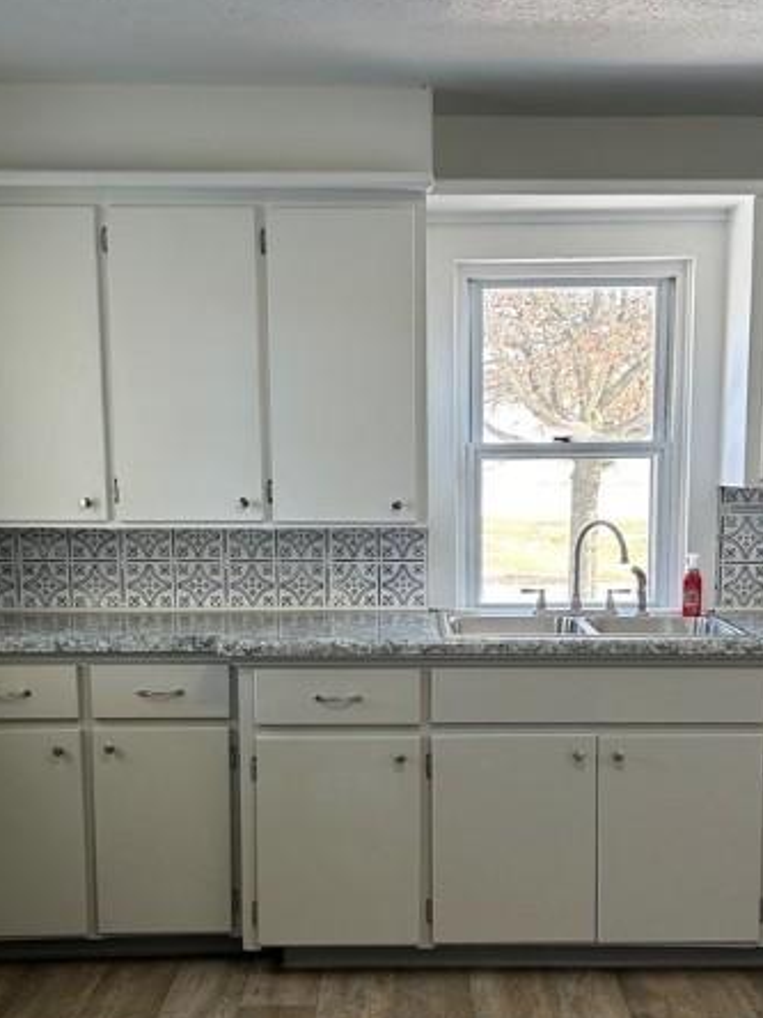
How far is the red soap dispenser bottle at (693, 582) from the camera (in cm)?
392.8
